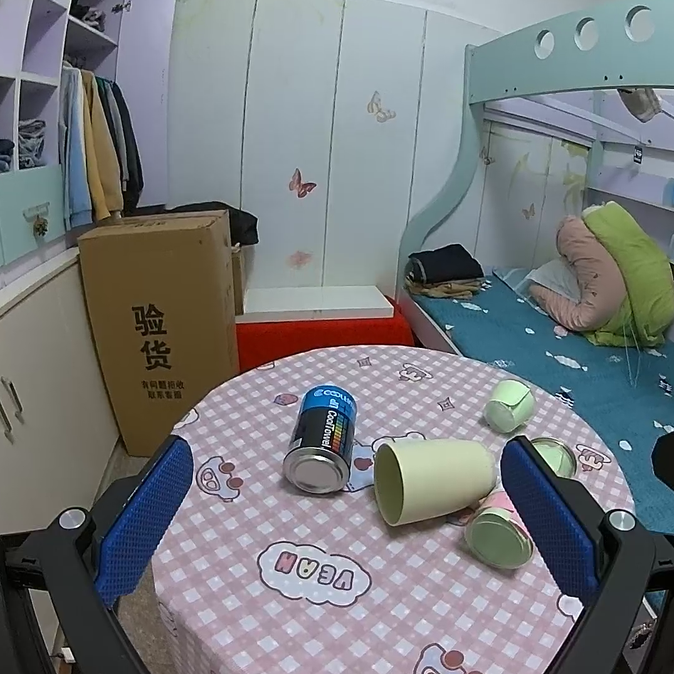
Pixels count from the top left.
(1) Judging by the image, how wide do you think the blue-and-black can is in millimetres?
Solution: 59 millimeters
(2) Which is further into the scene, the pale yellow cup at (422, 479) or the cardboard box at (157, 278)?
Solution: I'd go with the cardboard box.
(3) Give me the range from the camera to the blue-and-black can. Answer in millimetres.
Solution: 348 millimeters or so.
